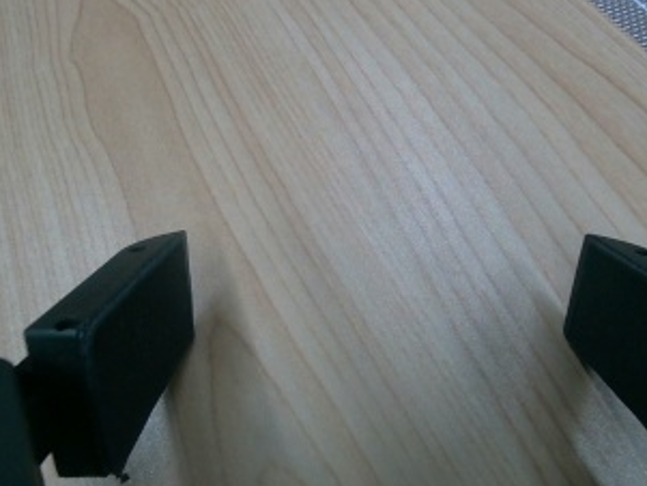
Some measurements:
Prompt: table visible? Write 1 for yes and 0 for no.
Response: 1

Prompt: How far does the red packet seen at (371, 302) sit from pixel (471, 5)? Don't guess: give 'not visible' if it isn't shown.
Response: not visible

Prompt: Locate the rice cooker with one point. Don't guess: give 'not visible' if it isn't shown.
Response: not visible

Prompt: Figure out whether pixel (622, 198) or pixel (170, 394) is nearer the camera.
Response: Pixel (170, 394).

